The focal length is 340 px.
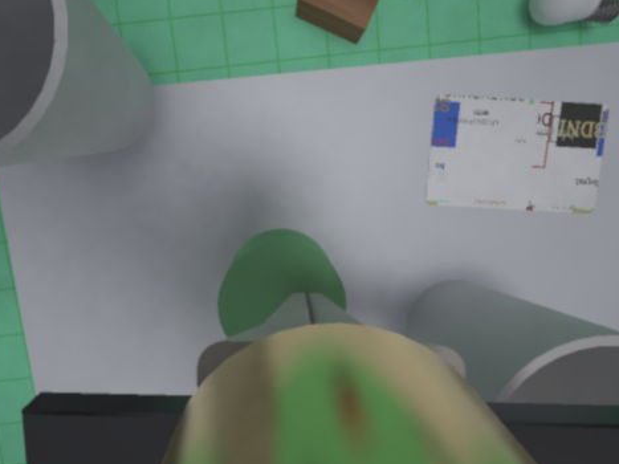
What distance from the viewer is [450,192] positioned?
17.4 centimetres

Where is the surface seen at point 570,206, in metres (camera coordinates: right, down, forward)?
(0.131, -0.014, 0.182)

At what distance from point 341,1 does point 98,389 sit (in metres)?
0.223

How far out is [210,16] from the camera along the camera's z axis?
149 millimetres

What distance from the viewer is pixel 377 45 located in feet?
0.521

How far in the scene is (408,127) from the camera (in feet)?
0.549

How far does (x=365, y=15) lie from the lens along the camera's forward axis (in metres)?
0.139

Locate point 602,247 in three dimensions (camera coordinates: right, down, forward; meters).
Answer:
(0.149, 0.006, 0.188)

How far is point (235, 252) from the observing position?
0.170 metres

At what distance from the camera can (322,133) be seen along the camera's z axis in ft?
0.536

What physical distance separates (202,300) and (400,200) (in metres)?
0.113

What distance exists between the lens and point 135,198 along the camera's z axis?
0.160 meters
